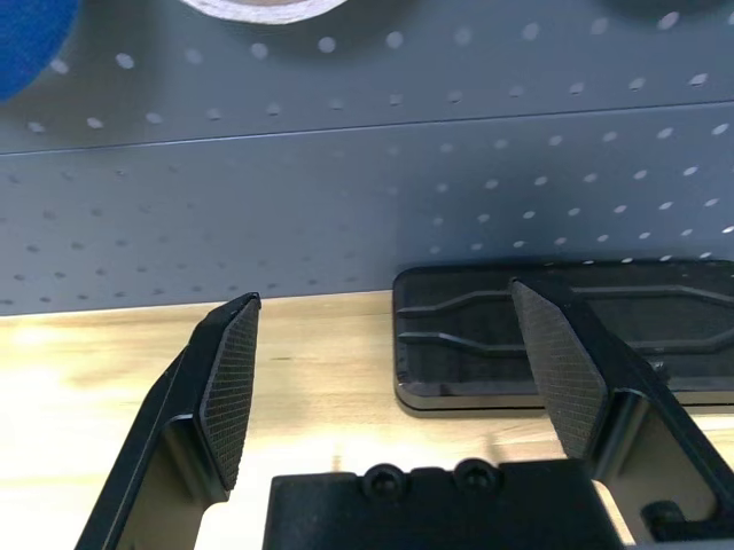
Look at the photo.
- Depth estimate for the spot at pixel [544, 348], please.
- 109 mm
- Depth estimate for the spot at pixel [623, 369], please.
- 83 mm
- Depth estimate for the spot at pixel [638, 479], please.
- 79 mm
